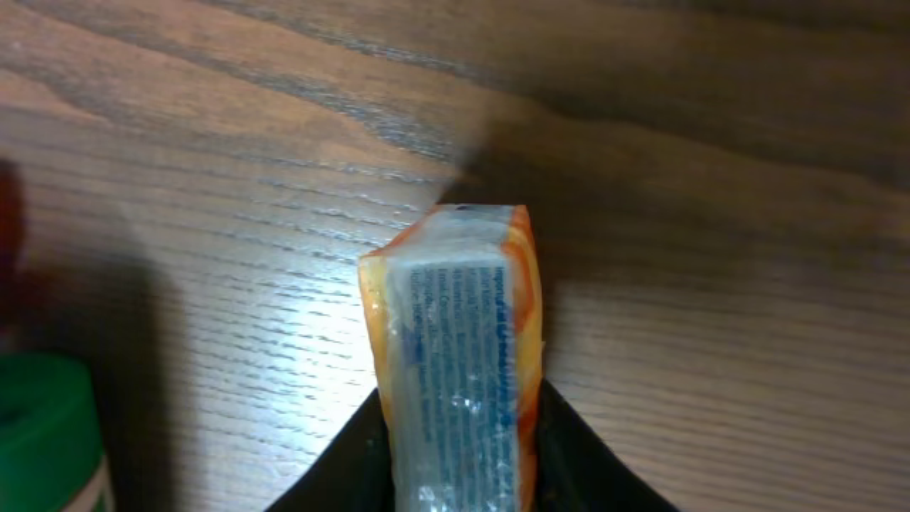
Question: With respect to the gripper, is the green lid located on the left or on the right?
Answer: left

